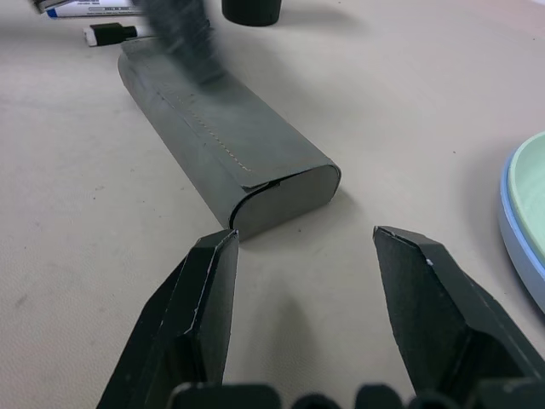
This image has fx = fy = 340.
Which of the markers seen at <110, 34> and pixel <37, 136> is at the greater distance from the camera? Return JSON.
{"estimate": "markers seen at <110, 34>"}
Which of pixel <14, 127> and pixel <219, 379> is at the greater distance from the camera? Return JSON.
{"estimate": "pixel <14, 127>"}
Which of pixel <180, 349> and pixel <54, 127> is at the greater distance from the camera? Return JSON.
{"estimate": "pixel <54, 127>"}
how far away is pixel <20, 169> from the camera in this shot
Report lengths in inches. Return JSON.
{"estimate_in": 5.8}
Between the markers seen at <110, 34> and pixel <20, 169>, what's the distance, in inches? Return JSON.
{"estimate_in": 5.2}
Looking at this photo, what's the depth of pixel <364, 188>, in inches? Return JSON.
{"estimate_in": 6.5}
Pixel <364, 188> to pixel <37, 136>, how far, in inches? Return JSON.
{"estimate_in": 6.5}
